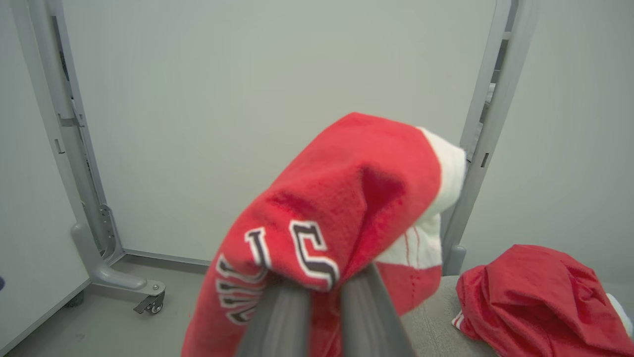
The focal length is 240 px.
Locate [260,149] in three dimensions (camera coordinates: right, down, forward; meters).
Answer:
(-0.142, -0.070, 0.617)

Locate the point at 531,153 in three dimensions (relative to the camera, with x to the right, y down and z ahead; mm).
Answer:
(505, -57, 556)

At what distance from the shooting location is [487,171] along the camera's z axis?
584 millimetres

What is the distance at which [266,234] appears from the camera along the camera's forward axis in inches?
2.56

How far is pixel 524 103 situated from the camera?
20.55 inches

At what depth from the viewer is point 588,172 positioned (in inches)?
21.80

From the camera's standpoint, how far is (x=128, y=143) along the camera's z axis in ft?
2.104

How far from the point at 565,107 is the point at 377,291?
0.724 m

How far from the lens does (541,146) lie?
0.548 meters

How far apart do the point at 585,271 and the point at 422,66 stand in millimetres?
441

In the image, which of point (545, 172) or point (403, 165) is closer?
point (403, 165)

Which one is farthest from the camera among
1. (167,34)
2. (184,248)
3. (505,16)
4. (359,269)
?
(184,248)

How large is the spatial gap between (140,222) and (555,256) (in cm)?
93.8

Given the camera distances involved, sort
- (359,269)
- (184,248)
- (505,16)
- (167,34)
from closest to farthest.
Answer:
(359,269) → (505,16) → (167,34) → (184,248)

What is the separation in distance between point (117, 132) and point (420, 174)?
2.637ft

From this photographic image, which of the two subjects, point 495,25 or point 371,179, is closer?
point 371,179

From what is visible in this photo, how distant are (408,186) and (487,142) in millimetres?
626

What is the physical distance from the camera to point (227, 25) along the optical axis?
1.689 ft

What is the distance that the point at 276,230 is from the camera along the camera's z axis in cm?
6.6

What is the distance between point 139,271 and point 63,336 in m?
0.246

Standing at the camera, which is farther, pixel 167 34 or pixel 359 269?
pixel 167 34

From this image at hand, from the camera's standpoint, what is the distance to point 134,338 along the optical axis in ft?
1.951

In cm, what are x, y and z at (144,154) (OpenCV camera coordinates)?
(-46.6, -6.2, 65.0)
